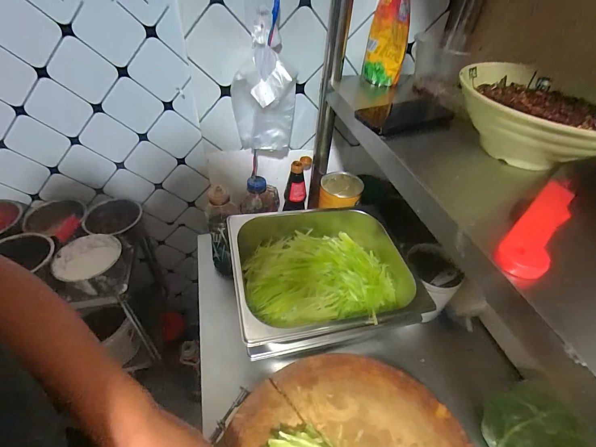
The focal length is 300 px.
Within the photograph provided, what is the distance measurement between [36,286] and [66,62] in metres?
0.543

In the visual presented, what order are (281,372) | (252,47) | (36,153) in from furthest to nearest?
(36,153) > (252,47) > (281,372)

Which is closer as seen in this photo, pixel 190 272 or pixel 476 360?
pixel 476 360

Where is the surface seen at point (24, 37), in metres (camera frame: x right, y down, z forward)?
(-0.520, -0.354, 0.573)

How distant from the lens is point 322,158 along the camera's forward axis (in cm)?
75.5

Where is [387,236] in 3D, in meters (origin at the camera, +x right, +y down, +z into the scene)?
(0.195, 0.028, 0.661)

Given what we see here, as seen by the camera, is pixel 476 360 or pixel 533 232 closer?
pixel 533 232

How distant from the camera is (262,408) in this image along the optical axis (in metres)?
0.447

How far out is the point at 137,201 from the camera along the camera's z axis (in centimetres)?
84.6

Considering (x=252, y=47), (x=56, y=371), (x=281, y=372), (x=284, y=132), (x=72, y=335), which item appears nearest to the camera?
(x=56, y=371)

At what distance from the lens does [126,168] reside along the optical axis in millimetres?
789

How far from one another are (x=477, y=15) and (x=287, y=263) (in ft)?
1.947

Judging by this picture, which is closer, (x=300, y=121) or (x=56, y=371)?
(x=56, y=371)

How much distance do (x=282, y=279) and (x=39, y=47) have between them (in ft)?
2.149

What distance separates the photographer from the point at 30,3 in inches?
21.23

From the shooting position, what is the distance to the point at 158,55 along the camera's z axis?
667 millimetres

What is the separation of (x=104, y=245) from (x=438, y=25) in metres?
0.890

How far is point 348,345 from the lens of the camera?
23.90 inches

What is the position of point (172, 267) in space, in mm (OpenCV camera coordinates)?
(-439, 153, 1054)

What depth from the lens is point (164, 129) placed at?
2.452 feet

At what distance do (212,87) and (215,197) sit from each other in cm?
22.3

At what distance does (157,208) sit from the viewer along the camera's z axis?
89.8 cm

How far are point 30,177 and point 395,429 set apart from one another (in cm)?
95.6
